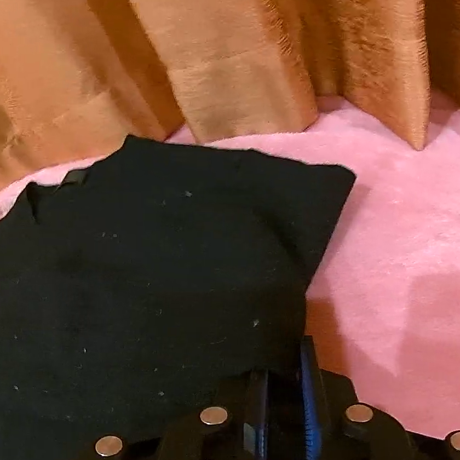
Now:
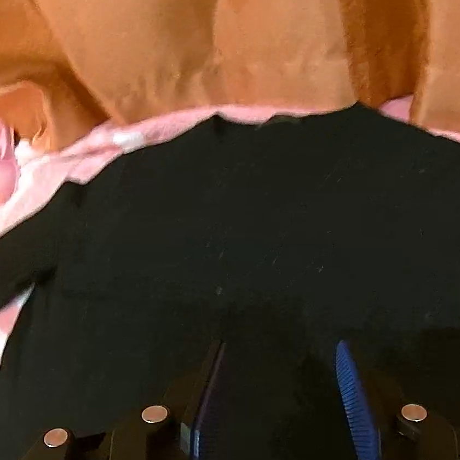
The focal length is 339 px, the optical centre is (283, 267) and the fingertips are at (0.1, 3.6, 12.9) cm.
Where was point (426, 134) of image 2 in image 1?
[193, 149]
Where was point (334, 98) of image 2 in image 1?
[111, 138]
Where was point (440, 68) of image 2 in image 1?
[182, 66]
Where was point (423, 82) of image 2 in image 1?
[175, 89]
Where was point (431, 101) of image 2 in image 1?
[195, 108]
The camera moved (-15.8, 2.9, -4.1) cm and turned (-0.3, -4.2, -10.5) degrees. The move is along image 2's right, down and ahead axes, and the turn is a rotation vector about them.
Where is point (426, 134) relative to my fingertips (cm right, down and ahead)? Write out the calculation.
Match in image 1: (193, 149)
Lens distortion: too large to triangulate
Depth: about 26.2 cm
Right of the camera: about 12.5 cm
Down from the camera: about -11.7 cm
From the fingertips = (right, down, depth) - fingertips = (12.5, -11.7, 26.2) - (0.1, 3.6, 12.9) = (12.4, -15.3, 13.3) cm
Between the fingers? no
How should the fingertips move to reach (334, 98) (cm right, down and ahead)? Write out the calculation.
Match in image 1: (111, 138)
Lens distortion: too large to triangulate
Depth: about 29.9 cm
Right of the camera: about 5.0 cm
Down from the camera: about -16.6 cm
From the fingertips = (right, down, depth) - fingertips = (5.0, -16.6, 29.9) - (0.1, 3.6, 12.9) = (4.9, -20.2, 17.0) cm
Between the fingers? no
